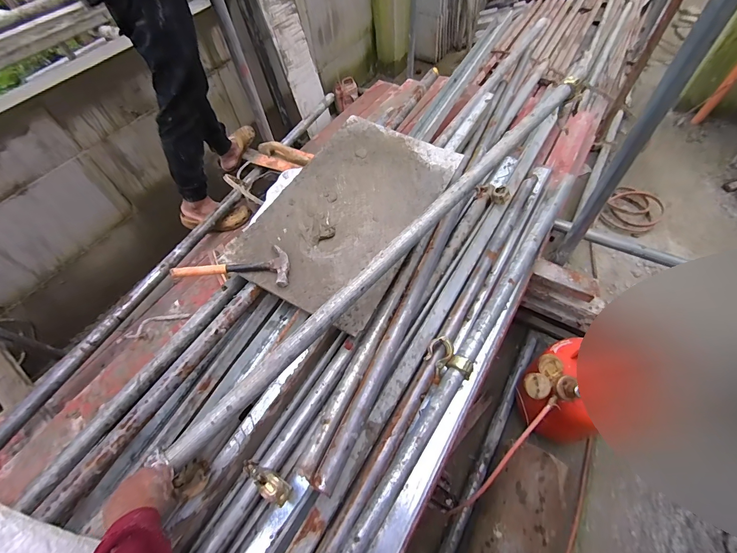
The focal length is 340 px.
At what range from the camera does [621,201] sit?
1.977 metres

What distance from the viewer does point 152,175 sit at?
64.72 inches

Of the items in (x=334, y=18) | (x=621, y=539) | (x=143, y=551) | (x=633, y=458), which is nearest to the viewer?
(x=143, y=551)

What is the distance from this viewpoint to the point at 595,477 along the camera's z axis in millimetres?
1239

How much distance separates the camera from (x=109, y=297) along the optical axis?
1775 mm

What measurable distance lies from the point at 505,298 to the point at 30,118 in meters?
1.735

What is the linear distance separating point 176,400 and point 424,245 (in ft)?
2.697

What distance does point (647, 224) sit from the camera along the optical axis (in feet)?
6.027

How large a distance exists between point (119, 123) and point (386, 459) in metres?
1.678

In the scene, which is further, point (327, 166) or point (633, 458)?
point (633, 458)

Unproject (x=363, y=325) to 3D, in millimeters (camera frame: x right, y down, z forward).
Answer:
(-14, 126, 878)

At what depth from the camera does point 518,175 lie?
128.6 centimetres

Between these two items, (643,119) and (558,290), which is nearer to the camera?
(643,119)

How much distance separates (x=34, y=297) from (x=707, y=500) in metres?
2.663

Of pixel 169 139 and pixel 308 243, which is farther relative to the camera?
pixel 169 139

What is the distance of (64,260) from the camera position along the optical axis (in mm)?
1519

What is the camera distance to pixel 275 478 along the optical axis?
735 millimetres

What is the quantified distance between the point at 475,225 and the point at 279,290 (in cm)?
68.2

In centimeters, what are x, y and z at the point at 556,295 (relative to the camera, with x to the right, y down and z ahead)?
(68.3, 6.7, 123.3)

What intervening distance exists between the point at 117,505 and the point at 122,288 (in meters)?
1.628

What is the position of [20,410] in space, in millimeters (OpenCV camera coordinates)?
(-971, 373, 948)

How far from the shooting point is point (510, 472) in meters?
1.098

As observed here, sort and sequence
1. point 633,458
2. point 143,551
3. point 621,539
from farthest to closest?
point 633,458 → point 621,539 → point 143,551
